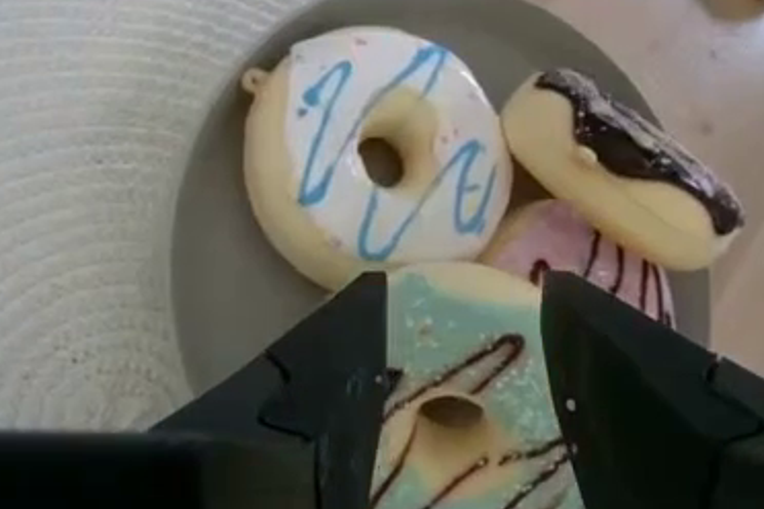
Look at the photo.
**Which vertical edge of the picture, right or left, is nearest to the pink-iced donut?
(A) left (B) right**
(B) right

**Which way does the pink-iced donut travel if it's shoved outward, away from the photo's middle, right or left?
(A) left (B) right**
(B) right

